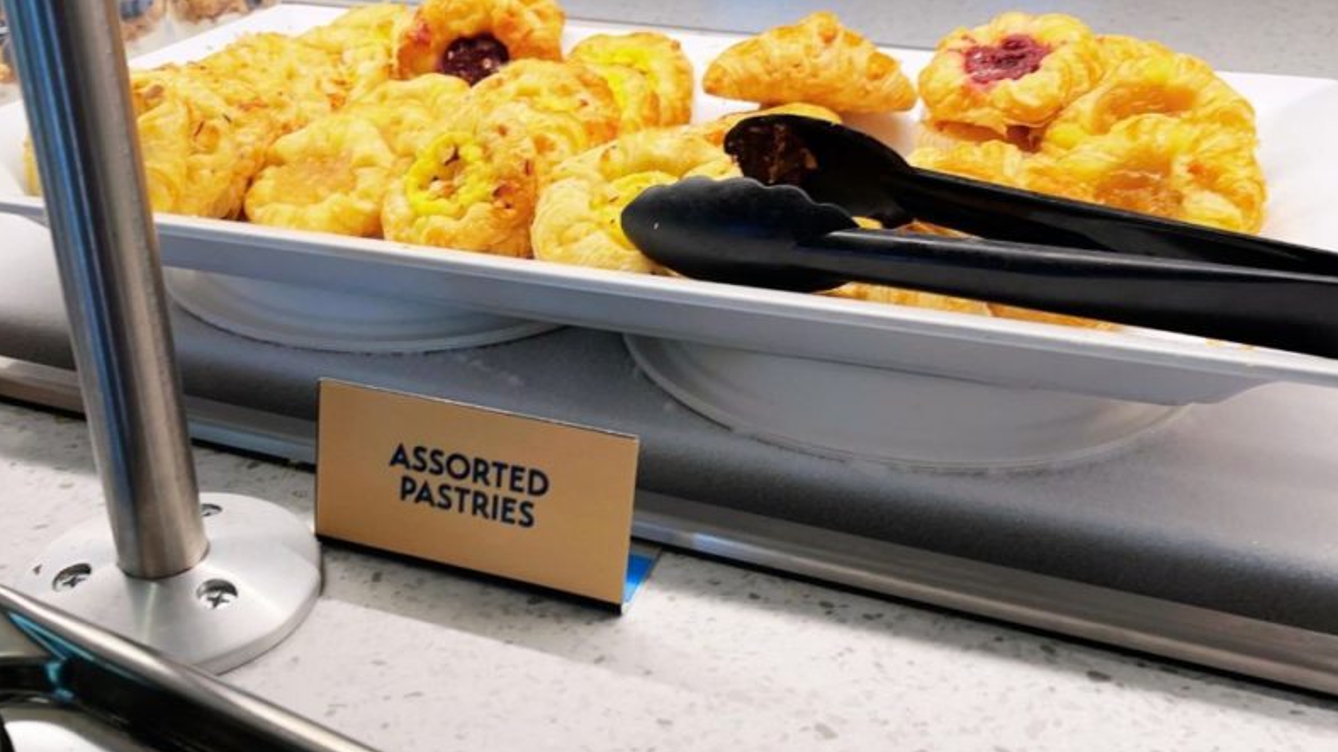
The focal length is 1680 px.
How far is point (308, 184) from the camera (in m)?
0.629
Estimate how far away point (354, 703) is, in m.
0.457
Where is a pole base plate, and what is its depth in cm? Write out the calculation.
Location: (197, 598)
Edges: (17, 588), (323, 578)
Apparent size = √((323 − 17)² + (588 − 578)²) = 306 px
True size ≈ 8.7 cm
Depth = focal length × true size ÷ apparent size = 1680 × 8.7 ÷ 306 = 47.8 cm
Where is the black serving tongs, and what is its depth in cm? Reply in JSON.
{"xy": [1007, 245], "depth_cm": 47.4}
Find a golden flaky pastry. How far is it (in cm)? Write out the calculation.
Location: (1162, 172)
Edges: (1029, 162), (1264, 180)
Apparent size = √((1264 − 1029)² + (180 − 162)²) = 236 px
True size ≈ 8.4 cm
Depth = focal length × true size ÷ apparent size = 1680 × 8.4 ÷ 236 = 59.8 cm
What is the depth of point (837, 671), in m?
0.466
